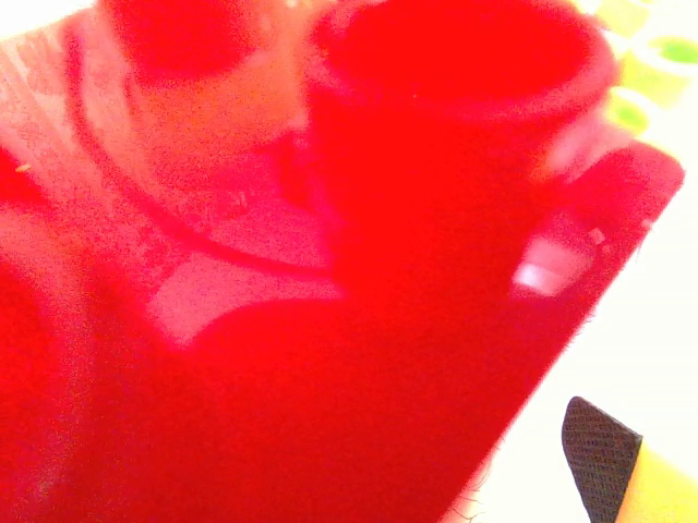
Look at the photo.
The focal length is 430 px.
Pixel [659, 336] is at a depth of 0.147 m.
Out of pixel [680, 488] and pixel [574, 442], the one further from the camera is pixel [574, 442].
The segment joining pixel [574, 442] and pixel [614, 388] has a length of 0.060 m.
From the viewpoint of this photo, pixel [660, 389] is 0.136 m away.
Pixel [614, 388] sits 0.136 m from the camera.
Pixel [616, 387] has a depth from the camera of 0.137 m.
